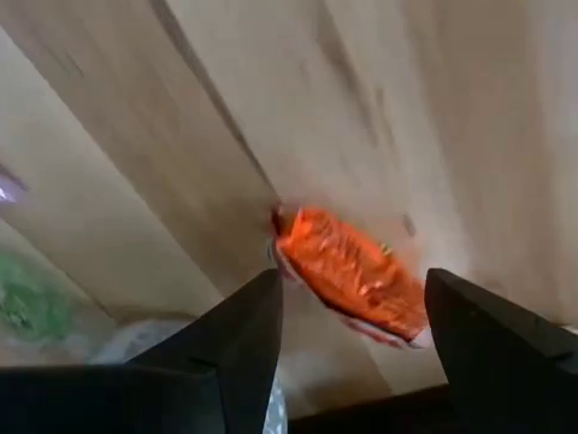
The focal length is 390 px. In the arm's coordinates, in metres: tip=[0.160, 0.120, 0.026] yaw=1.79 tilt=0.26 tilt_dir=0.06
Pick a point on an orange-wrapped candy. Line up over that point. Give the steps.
Orange-wrapped candy: at (354, 273)
Going straight down, the gripper lands at: (355, 199)
Offset right in the image: about 0.000 m
Offset up in the image: about -0.022 m
Image right, in the arm's axes = (cos(yaw), sin(yaw)) = (cos(1.79), sin(1.79)) = (-0.217, 0.976)
Image up, in the arm's axes = (-sin(yaw), cos(yaw)) = (-0.976, -0.217)
Move = offset right * image right + offset up * image up = 0.000 * (-0.217, 0.976) + (-0.022) * (-0.976, -0.217) = (0.021, 0.005) m
New position = tip + move = (0.160, 0.120) + (0.021, 0.005) = (0.181, 0.125) m
Length of the move = sqrt(0.021^2 + 0.005^2) = 0.022 m
Lined up to begin with (within 0.02 m)? 0.022 >= 0.02, so no
